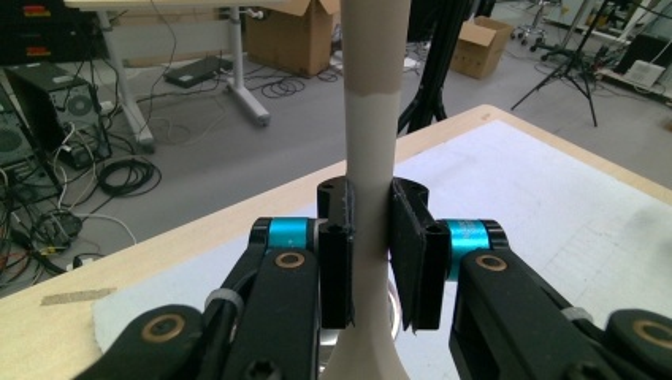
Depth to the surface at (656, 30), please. About 285.2 centimeters from the camera.
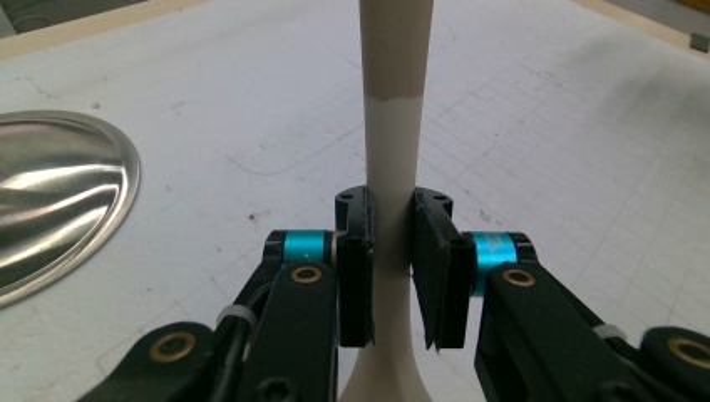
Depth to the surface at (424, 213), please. About 8.5 centimeters from the camera.
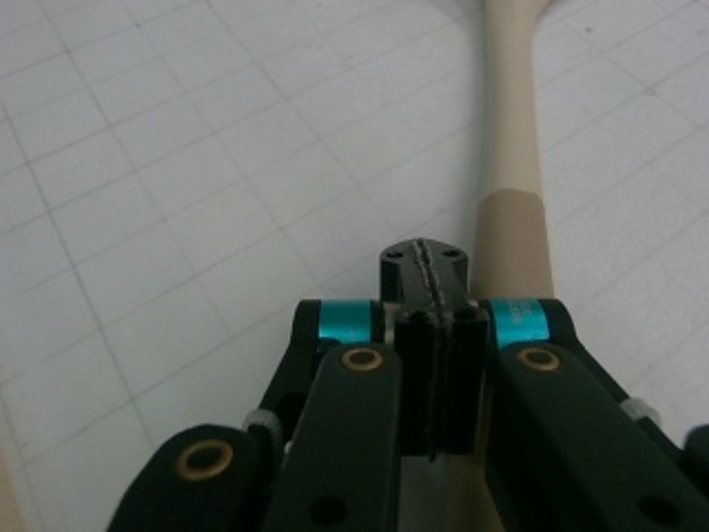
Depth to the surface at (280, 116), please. About 14.2 centimeters from the camera.
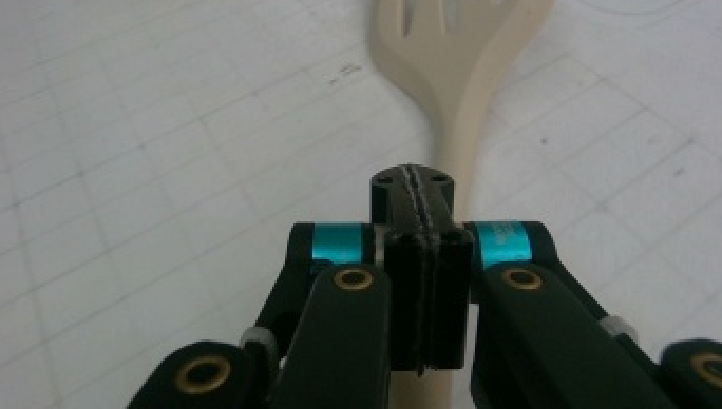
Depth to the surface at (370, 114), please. About 17.8 centimeters from the camera.
